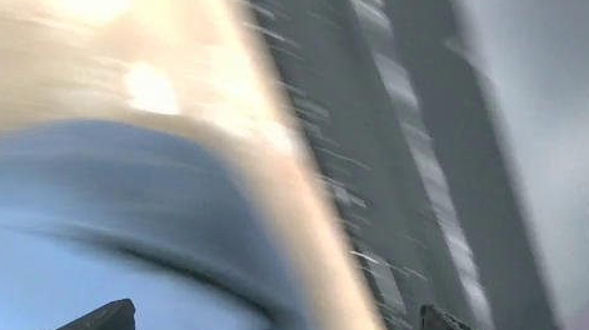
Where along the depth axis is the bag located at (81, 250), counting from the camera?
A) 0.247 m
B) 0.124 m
A

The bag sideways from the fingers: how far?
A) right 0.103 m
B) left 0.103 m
B

